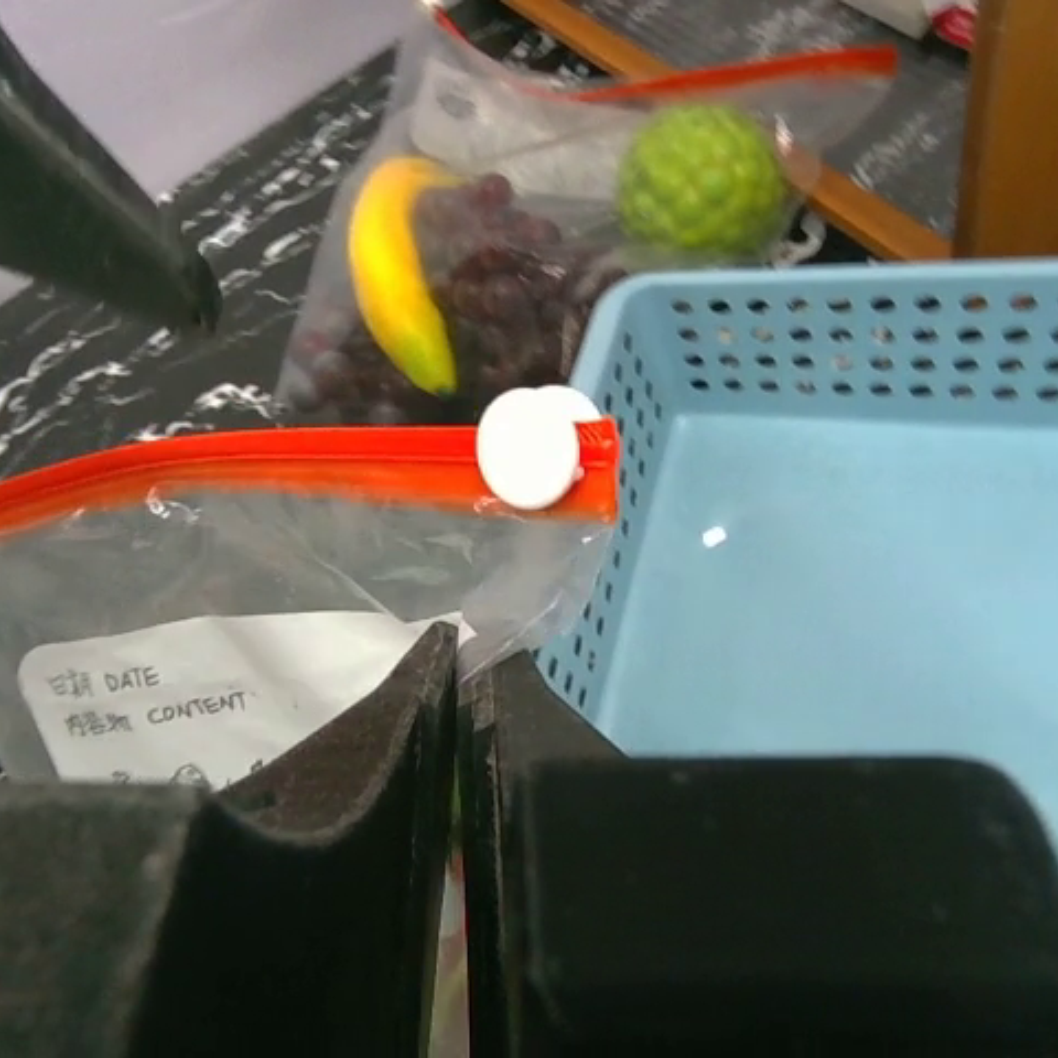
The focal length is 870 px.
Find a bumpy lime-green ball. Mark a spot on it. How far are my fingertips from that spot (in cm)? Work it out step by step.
Where the fingertips would meet: at (463, 635), depth ≈ 14.9 cm
Bumpy lime-green ball: at (702, 186), depth ≈ 37.9 cm
Forward = object depth - fingertip depth = 37.9 - 14.9 = 23.0 cm
Right of the fingertips ≈ 9.2 cm
Down from the fingertips ≈ -17.1 cm
Distance = √(forward² + right² + down²) = √(23.0² + 9.2² + (-17.1)²) = 30.1 cm
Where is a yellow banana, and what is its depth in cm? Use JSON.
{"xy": [400, 309], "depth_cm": 38.9}
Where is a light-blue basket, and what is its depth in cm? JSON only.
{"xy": [918, 523], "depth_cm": 34.0}
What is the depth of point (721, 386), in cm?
37.7
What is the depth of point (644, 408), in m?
0.366
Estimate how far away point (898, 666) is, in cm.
31.7
